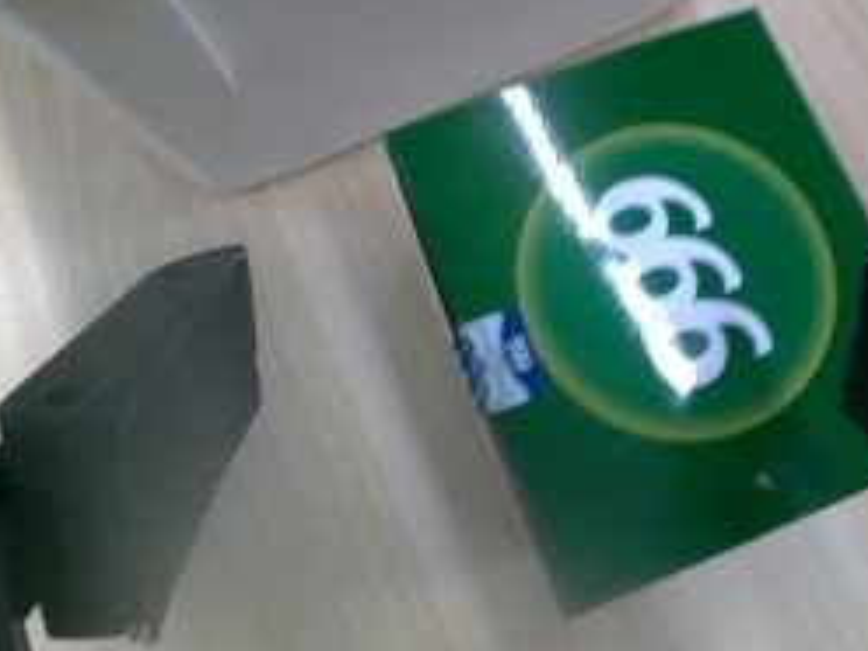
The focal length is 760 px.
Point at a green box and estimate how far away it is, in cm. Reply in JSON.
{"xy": [649, 236], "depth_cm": 12.9}
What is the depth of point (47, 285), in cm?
20.5
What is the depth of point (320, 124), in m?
0.19
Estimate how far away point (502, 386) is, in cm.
12.3
